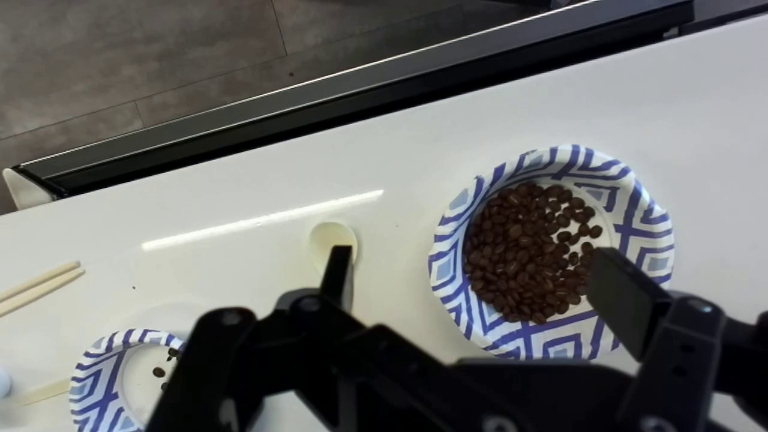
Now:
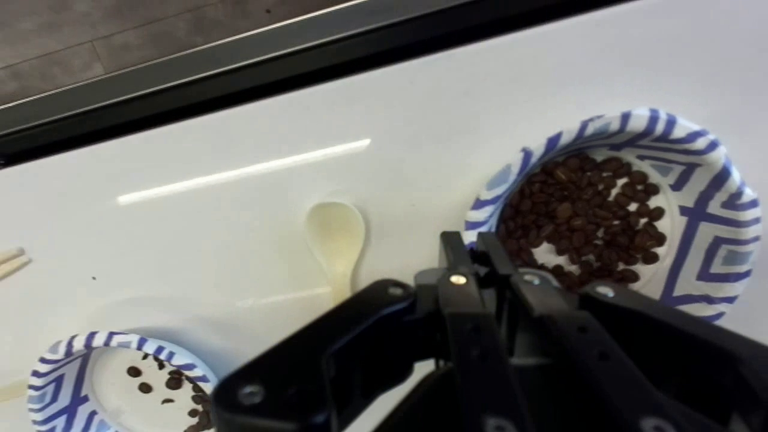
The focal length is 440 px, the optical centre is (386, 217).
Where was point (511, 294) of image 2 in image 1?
on the gripper
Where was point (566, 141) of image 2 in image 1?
[510, 170]
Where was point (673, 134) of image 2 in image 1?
[592, 164]
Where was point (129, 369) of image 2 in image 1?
[155, 370]
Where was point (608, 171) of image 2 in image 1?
[552, 196]
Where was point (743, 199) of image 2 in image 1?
[654, 214]
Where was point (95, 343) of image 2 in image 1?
[131, 339]
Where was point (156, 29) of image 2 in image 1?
[192, 90]
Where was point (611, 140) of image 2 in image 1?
[548, 170]
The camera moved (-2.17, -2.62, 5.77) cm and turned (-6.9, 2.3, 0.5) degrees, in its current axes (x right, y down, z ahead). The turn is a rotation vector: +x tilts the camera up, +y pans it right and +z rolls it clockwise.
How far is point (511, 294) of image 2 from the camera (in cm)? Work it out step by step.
In image 1: it moves with the camera, so can't triangulate
Depth ≈ 12.9 cm
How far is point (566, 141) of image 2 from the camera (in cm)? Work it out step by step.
In image 1: (510, 170)
Lens distortion: small
With the camera's turn undone = (510, 170) rotated by (6.9, -2.3, -0.5) degrees = (493, 115)
Parallax in x = 493 − 566 = -73 px
Pixels from centre = 493 − 386 = 107 px
Depth = (focal length × move right − pixels from centre × move ahead) ÷ parallax = (440 × (-2.17) − 107 × 5.77) ÷ (-73) = (-954.8 − 617.39) ÷ (-73) = -1572.19 ÷ (-73) = 21.5 cm
